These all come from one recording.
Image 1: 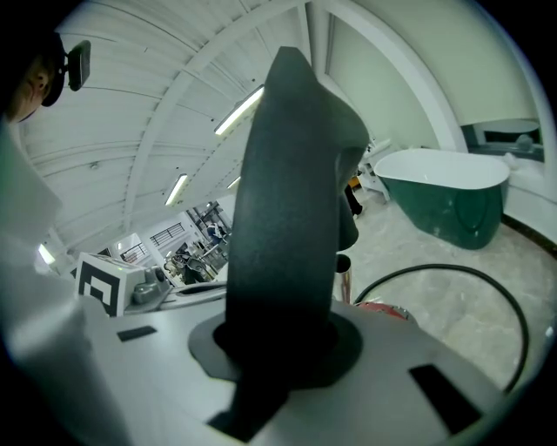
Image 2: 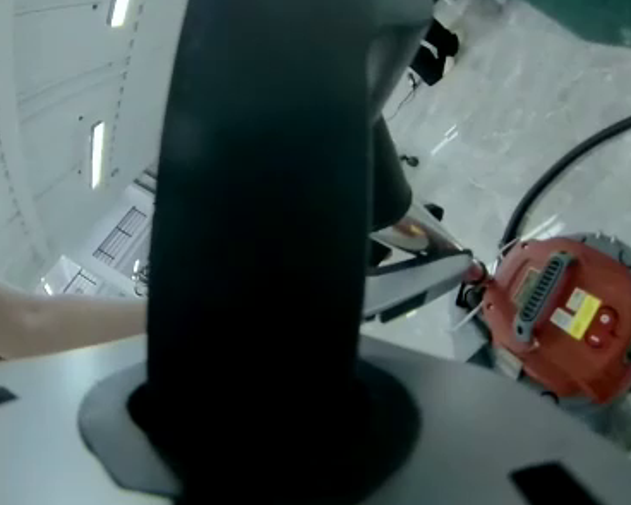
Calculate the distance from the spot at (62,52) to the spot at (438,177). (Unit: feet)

10.2

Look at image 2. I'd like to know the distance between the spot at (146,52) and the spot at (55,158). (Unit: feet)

6.3

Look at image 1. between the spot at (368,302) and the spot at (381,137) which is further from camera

spot at (381,137)

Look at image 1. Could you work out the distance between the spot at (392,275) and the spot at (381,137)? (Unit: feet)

7.1

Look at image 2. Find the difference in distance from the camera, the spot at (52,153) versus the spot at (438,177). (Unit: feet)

1.8

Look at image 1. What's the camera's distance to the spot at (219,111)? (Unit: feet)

6.0

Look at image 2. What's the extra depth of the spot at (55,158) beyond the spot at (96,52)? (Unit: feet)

1.4

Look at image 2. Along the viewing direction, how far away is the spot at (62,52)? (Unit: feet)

3.7

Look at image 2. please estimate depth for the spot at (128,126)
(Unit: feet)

10.3

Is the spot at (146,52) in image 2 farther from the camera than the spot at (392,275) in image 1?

yep

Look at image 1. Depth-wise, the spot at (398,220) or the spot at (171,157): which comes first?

spot at (398,220)

